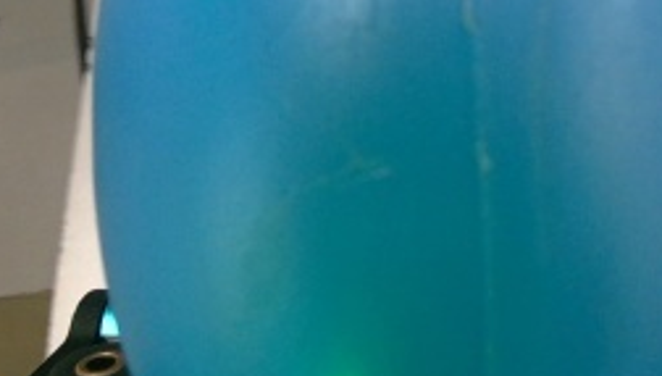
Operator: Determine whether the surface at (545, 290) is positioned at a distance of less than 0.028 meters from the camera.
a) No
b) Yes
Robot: a)
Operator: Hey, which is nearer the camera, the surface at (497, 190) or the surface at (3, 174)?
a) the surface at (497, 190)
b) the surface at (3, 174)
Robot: a)
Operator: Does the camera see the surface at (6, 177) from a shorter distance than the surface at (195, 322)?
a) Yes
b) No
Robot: b)
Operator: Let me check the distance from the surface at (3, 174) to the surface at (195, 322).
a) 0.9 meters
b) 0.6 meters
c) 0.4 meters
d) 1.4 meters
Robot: d)
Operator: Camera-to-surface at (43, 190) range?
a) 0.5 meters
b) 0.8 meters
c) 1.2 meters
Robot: c)
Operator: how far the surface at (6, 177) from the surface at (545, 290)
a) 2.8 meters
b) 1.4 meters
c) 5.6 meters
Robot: b)
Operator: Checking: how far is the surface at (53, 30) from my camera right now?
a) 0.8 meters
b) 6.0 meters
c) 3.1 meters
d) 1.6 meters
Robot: d)
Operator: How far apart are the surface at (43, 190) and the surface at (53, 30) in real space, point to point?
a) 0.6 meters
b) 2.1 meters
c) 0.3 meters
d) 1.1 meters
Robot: a)
